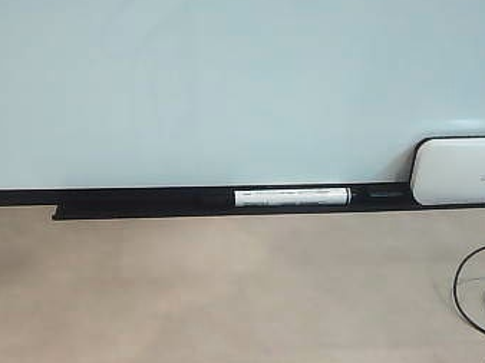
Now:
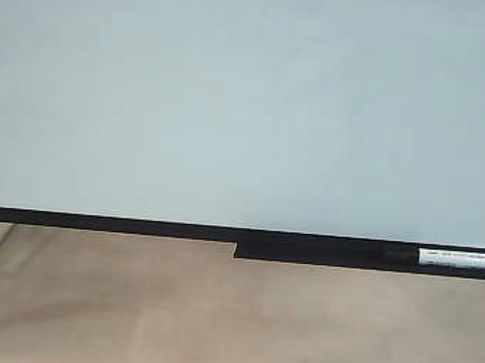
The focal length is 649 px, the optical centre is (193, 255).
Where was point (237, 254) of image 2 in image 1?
[57, 216]
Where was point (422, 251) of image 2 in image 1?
[237, 193]
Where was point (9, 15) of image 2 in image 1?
out of view
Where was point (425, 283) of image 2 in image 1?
[275, 226]
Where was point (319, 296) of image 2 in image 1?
[177, 251]
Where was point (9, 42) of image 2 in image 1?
out of view
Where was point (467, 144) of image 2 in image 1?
[265, 84]
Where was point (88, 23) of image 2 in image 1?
out of view
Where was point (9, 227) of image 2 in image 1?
out of view
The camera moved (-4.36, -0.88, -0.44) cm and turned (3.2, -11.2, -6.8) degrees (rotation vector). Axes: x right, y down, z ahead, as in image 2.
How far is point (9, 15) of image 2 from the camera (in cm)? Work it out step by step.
In image 1: out of view, so can't triangulate
Estimated depth ≈ 54.3 cm
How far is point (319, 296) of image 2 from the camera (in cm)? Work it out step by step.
In image 1: (177, 251)
Lens distortion: small
Without the rotation = (177, 251) rotated by (-3.2, 11.2, 6.8) degrees = (303, 293)
Shift in x = 303 − 319 = -16 px
Pixels from centre = 303 − 193 = 110 px
Depth = (focal length × move right − pixels from centre × move ahead) ÷ shift = (649 × (-4.36) − 110 × (-0.44)) ÷ (-16) = (-2829.64 − (-48.4)) ÷ (-16) = -2781.24 ÷ (-16) = 173.8 cm
